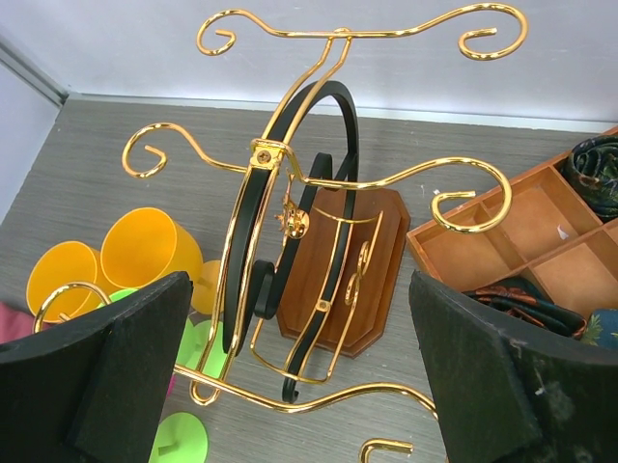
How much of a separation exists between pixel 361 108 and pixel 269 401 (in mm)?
471

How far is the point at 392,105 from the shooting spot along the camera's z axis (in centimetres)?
55.1

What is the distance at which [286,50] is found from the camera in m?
0.506

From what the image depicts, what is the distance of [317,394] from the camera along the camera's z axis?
0.434m

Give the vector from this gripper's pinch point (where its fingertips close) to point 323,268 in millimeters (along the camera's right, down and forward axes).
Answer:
(26, 23, 323)

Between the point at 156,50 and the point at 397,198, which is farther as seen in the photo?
the point at 156,50

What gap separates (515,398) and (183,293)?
0.370 ft

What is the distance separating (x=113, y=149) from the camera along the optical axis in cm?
65.6

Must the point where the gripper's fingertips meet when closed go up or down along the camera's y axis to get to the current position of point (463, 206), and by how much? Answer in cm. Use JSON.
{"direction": "up", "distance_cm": 5.0}

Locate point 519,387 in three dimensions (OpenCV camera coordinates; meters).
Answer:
(0.043, 0.030, 0.075)

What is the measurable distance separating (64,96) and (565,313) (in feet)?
2.976

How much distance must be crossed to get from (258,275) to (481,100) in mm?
422

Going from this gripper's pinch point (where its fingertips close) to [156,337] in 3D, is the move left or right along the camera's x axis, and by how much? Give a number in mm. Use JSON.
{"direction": "left", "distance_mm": 43}

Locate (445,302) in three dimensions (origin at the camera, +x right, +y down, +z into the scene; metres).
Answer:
(0.043, 0.020, 0.113)

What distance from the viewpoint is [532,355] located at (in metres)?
0.071

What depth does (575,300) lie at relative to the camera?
39.8 cm

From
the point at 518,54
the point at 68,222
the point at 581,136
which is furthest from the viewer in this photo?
the point at 68,222

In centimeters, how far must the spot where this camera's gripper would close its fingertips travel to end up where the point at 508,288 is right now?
28.7

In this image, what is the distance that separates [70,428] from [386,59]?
503mm

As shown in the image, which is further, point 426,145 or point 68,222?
point 68,222

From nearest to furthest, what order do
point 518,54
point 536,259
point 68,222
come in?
point 536,259, point 518,54, point 68,222

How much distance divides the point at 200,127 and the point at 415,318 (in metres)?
0.563

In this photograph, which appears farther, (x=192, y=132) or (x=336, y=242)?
(x=192, y=132)

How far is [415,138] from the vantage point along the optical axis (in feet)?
1.701

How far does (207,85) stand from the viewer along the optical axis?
0.619m

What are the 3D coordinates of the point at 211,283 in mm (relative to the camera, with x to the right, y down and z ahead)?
(-123, 63, 510)

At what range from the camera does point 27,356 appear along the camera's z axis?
0.068 meters
